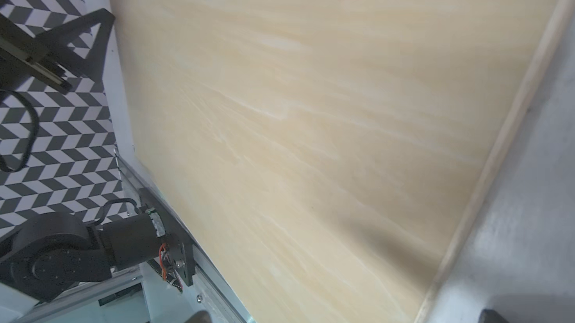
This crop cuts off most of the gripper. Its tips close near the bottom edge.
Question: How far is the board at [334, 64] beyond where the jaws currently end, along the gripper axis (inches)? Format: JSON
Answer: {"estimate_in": 2.2}

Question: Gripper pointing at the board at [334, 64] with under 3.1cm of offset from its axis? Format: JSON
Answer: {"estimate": false}

